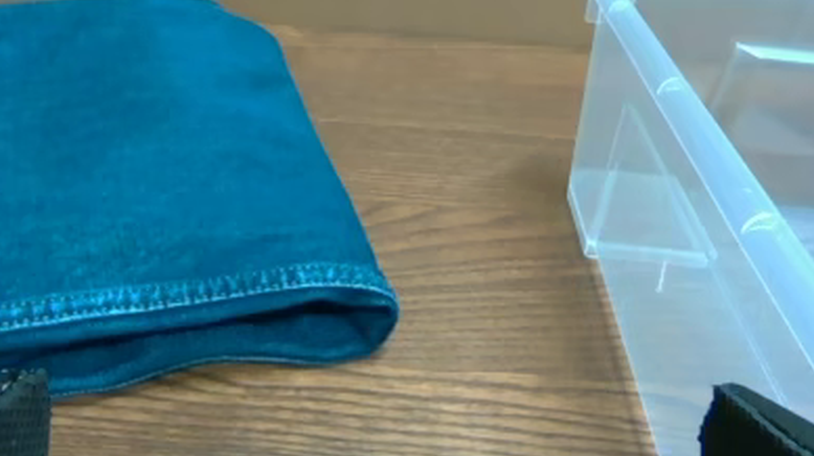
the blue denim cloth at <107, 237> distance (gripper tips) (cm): 21
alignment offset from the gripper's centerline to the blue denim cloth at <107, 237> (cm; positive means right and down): [-11, 7]
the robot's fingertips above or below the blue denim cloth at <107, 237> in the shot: below
